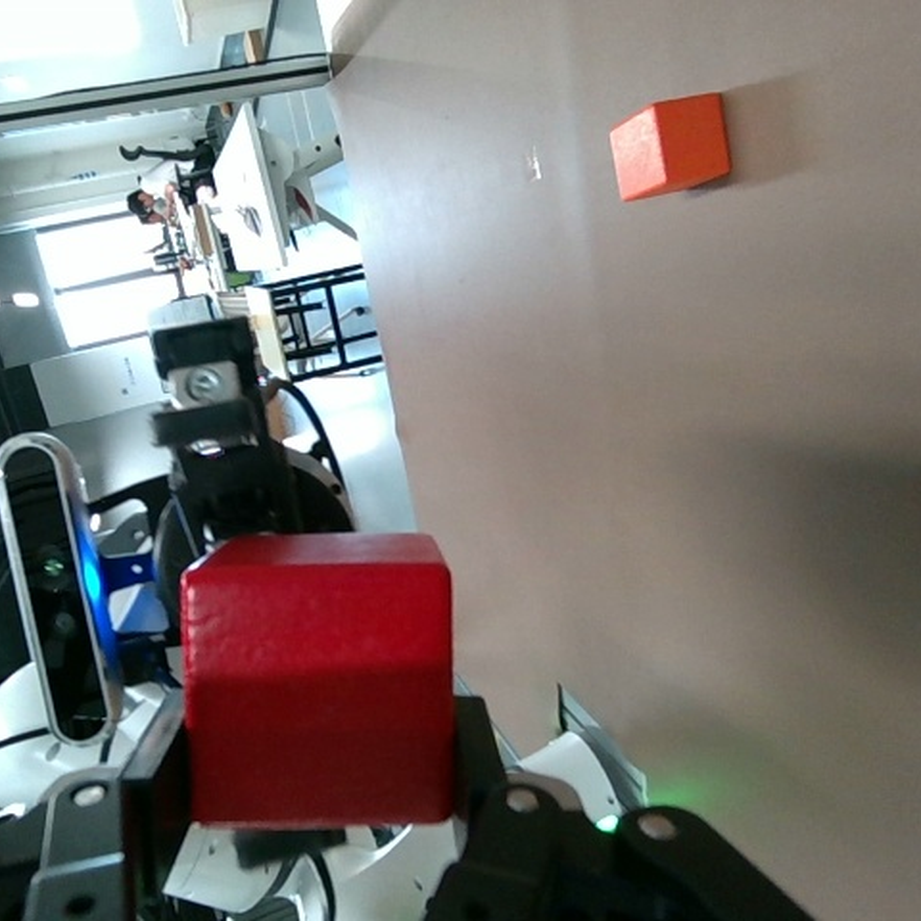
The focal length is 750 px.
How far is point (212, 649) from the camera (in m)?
0.136
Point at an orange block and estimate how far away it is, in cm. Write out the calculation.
Position in the image: (668, 148)
Edges: (662, 103), (677, 188)
Span in pixels = √((677 − 662)² + (188 − 103)²) = 86 px
True span ≈ 5.1 cm
Depth = focal length × true span / span in pixels = 750 × 5.1 / 86 = 44.5 cm
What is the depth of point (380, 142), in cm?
109.7
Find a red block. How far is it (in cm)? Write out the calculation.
Position in the image: (319, 634)
Edges: (186, 684), (451, 677)
Span in pixels = √((451 − 186)² + (684 − 677)²) = 265 px
True span ≈ 4.9 cm
Depth = focal length × true span / span in pixels = 750 × 4.9 / 265 = 13.9 cm
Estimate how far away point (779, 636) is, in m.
0.530
